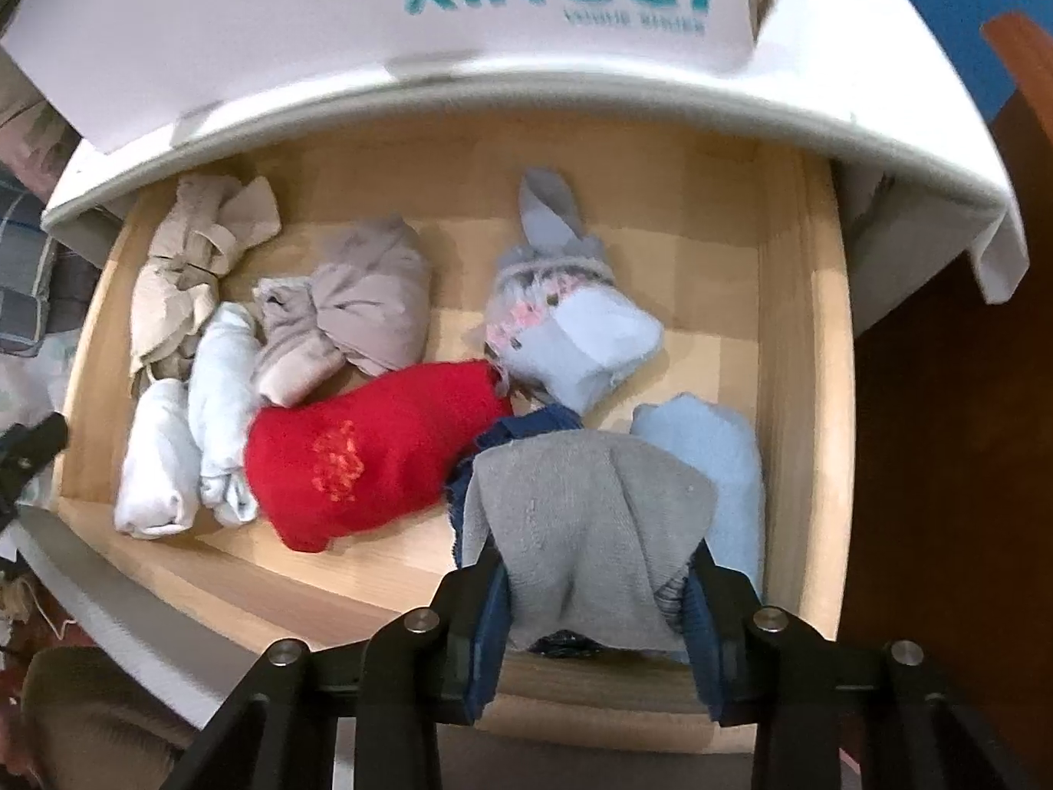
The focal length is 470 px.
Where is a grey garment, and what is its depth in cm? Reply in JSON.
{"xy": [595, 520], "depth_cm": 9.7}
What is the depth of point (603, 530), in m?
0.097
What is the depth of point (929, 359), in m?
0.253
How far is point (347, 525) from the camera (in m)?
0.179
